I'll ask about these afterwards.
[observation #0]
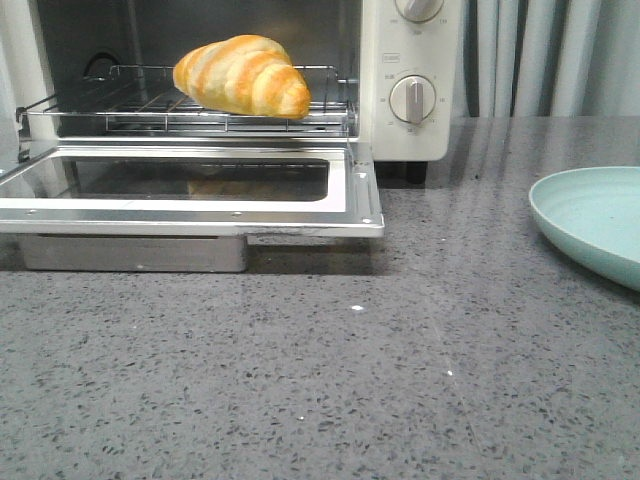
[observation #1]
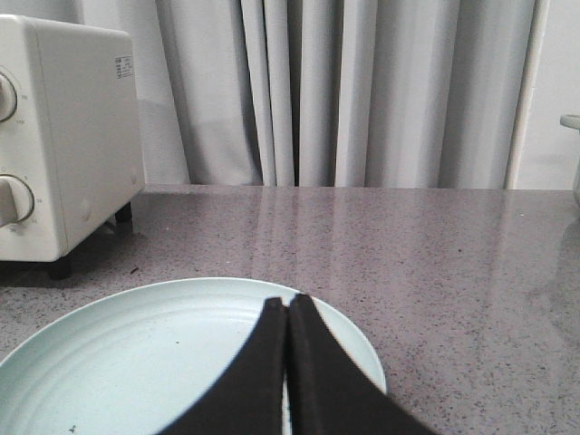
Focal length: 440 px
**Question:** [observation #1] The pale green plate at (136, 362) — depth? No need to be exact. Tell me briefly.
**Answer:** Its depth is about 27 cm.

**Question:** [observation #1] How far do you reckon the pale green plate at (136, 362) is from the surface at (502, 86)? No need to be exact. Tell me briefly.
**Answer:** That's roughly 61 cm.

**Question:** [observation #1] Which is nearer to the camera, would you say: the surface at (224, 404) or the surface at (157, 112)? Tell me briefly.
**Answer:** The surface at (224, 404) is in front.

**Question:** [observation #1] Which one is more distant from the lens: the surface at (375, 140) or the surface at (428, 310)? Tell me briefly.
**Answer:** The surface at (375, 140) lies farther out.

